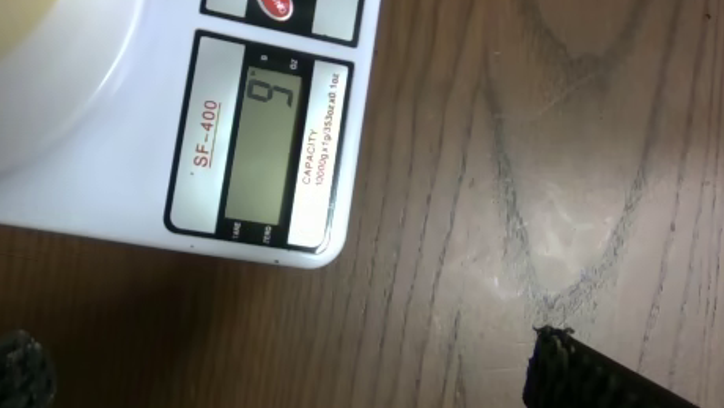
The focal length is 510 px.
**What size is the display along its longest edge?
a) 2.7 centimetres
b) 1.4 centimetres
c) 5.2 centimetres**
c

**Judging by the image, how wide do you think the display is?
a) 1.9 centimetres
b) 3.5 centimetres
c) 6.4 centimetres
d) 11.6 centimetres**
a

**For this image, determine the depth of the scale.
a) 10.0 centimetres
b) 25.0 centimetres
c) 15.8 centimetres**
c

